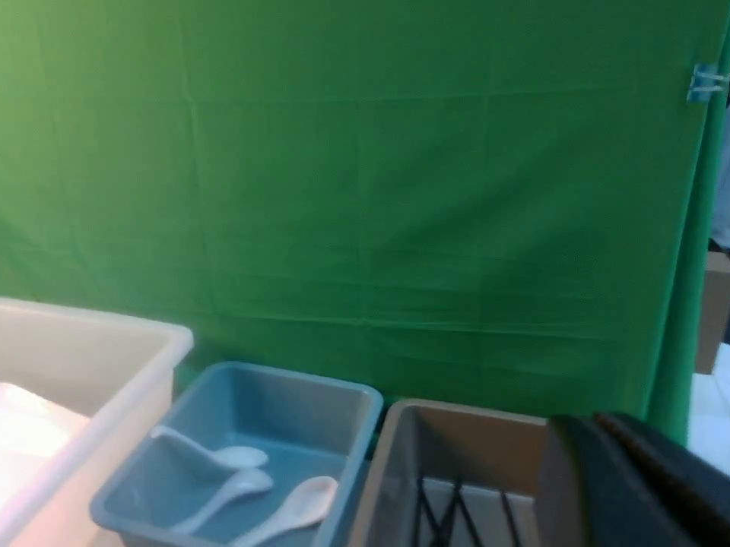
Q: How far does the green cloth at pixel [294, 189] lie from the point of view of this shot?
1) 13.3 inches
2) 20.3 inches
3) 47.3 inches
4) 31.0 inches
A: 4
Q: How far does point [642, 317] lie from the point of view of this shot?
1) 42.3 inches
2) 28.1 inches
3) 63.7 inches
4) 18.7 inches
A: 2
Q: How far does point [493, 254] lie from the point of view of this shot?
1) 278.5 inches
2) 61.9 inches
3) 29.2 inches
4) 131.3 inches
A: 3
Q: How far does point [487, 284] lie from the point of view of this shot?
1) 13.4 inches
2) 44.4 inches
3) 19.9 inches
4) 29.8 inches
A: 4
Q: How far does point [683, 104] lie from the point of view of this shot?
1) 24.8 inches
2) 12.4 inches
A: 1
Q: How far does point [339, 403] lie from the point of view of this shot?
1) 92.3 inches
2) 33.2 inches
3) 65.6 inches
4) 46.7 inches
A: 2
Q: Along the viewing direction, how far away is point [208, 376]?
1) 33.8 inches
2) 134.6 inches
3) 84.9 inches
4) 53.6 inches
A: 1
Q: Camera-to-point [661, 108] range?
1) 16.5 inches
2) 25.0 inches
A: 2
